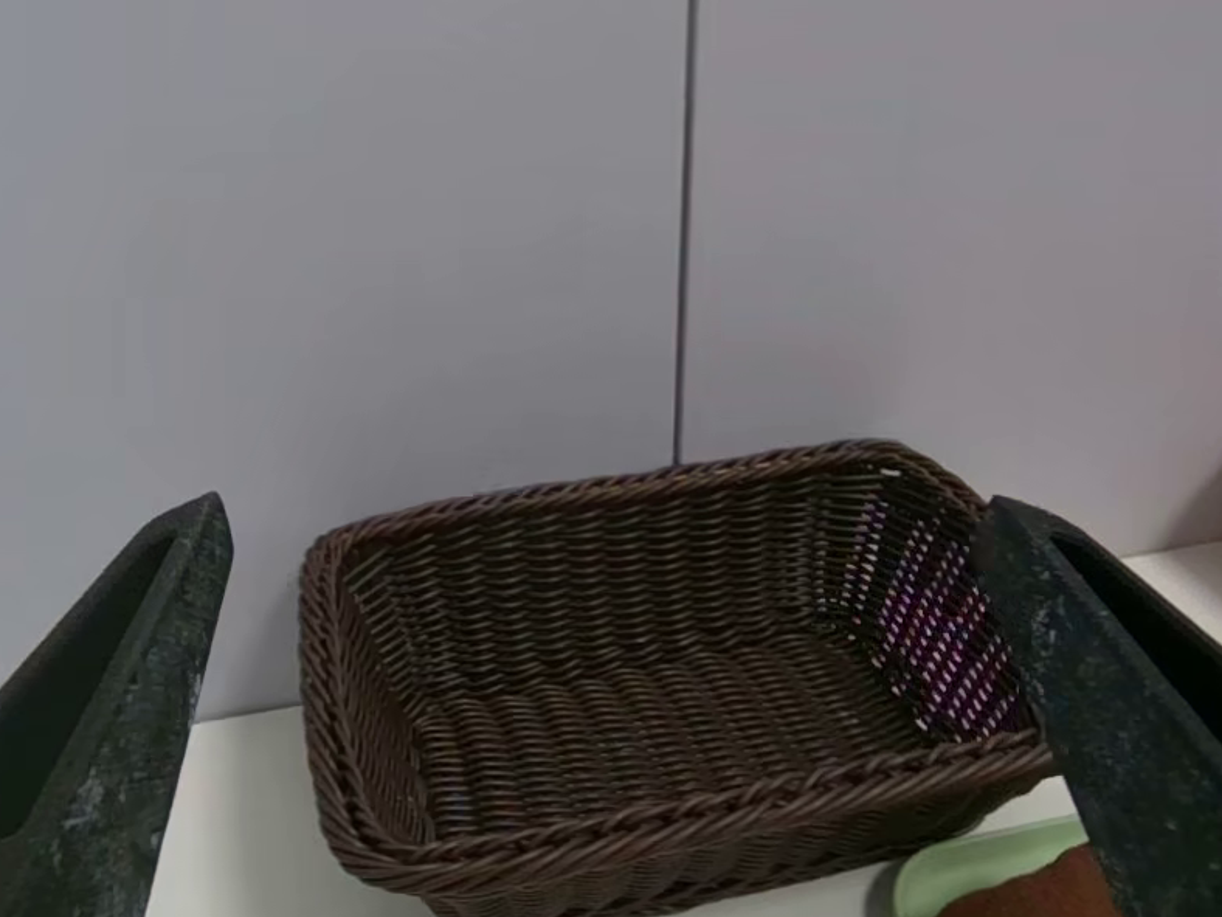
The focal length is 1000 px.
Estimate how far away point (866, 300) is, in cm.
44.7
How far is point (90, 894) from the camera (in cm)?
7.8
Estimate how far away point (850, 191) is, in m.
0.415
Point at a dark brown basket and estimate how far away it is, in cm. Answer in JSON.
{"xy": [664, 708], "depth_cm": 48.3}
